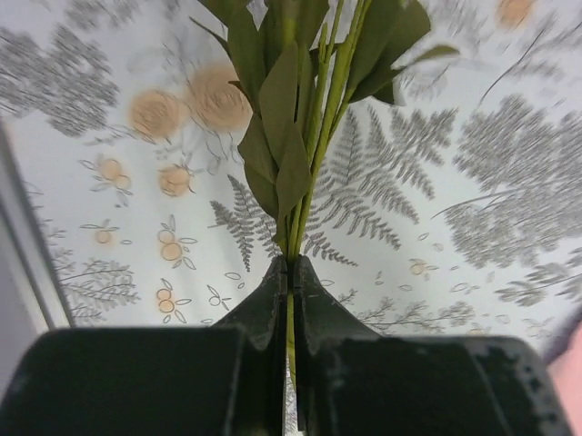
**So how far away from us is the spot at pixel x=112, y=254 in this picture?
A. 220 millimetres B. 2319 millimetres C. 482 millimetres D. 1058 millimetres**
A

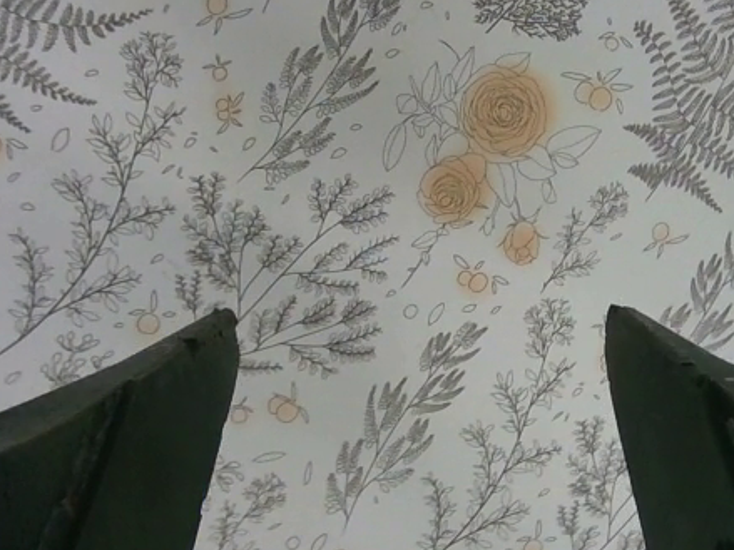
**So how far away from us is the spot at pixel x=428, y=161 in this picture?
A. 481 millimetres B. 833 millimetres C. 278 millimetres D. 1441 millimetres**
C

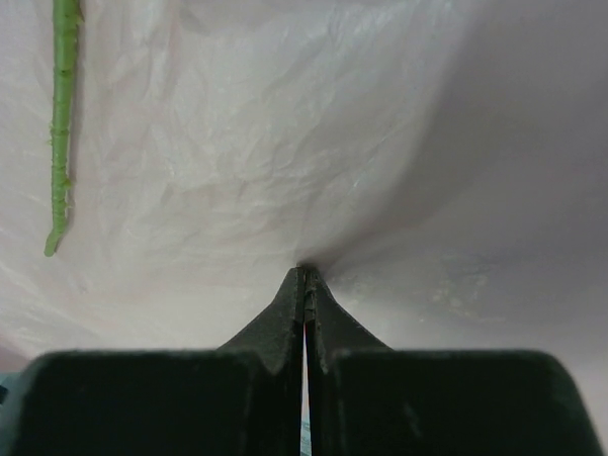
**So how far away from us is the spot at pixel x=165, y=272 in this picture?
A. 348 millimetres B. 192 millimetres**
B

